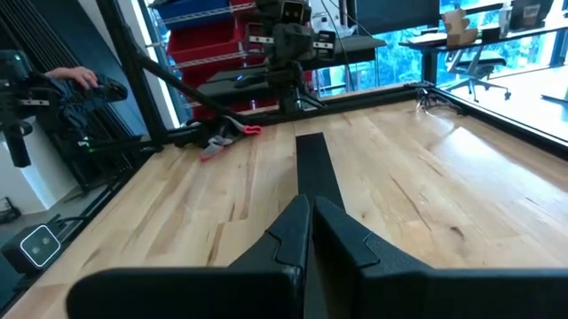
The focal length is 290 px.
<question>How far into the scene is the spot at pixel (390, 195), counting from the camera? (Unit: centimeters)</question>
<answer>40.0 centimeters</answer>
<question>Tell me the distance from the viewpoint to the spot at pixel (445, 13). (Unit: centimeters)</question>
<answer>210.2 centimeters</answer>
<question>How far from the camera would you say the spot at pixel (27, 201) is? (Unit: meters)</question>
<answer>2.312 meters</answer>
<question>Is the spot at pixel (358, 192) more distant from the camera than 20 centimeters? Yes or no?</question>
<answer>yes</answer>
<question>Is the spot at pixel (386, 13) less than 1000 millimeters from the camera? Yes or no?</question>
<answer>no</answer>
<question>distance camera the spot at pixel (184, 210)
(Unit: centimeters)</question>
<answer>45.9 centimeters</answer>
